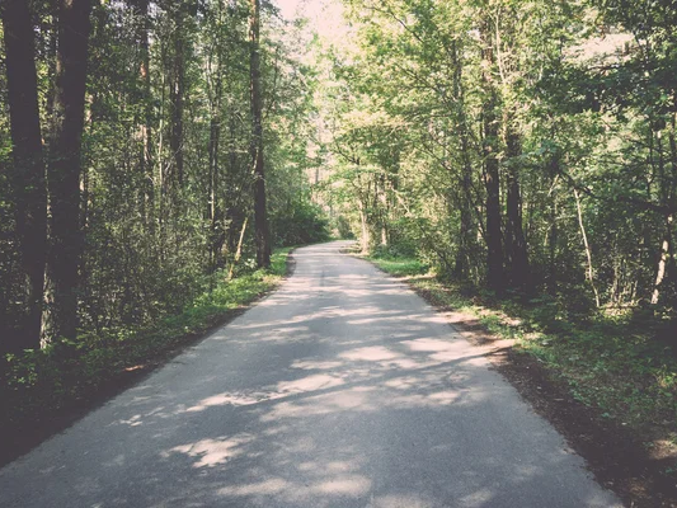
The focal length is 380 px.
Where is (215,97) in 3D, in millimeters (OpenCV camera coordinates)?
(-4328, -5504, 13380)

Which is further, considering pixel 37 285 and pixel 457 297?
pixel 457 297

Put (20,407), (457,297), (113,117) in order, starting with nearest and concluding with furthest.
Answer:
(20,407) < (113,117) < (457,297)

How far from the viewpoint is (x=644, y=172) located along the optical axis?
16.8ft

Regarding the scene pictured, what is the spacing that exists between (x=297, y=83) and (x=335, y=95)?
5.86 meters

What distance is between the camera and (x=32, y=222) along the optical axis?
5568 millimetres

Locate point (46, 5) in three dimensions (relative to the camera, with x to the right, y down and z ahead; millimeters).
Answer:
(-5674, -4821, 7364)

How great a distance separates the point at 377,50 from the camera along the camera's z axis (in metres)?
10.6

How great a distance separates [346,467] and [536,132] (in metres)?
7.69

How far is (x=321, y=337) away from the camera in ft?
25.8

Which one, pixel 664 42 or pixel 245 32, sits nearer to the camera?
pixel 664 42

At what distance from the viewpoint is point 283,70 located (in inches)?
757

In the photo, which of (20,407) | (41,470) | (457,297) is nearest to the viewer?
(41,470)

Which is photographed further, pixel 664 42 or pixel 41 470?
pixel 664 42

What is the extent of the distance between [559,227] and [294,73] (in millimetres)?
14349

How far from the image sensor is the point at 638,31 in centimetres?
664

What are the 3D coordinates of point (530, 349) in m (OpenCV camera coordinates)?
(3.48, 1.74, 6.99)

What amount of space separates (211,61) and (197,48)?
919 millimetres

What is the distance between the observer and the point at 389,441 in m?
4.04

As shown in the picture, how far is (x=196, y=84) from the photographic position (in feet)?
48.0

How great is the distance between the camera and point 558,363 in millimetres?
6242

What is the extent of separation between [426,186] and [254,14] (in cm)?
1073

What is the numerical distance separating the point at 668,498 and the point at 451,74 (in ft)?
34.6
